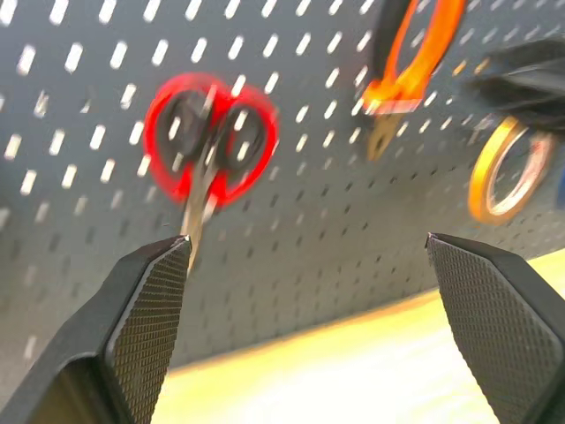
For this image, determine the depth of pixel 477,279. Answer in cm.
That's 8.0 cm.
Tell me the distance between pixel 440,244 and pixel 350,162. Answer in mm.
Approximately 157 mm.
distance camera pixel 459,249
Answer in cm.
Estimated at 8.8 cm.
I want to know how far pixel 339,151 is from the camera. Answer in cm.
I'd estimate 24.2 cm.
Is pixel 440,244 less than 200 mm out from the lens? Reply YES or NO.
YES
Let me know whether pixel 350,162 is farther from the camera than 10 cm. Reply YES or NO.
YES
